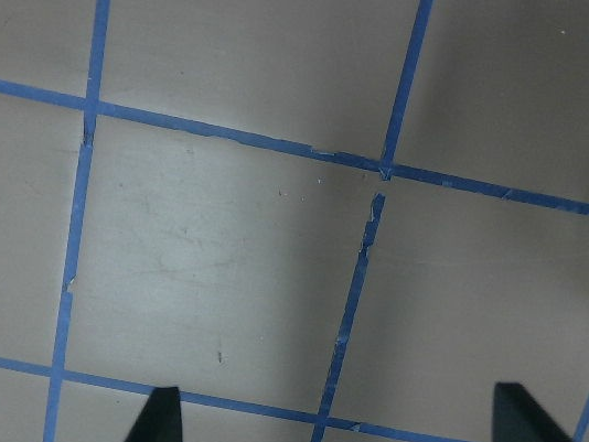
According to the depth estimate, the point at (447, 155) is 16.2 inches from the camera.
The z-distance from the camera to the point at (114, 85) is 15.5 inches.
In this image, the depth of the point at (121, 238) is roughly 16.7 inches.
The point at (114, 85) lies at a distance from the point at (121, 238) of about 4.9 inches.
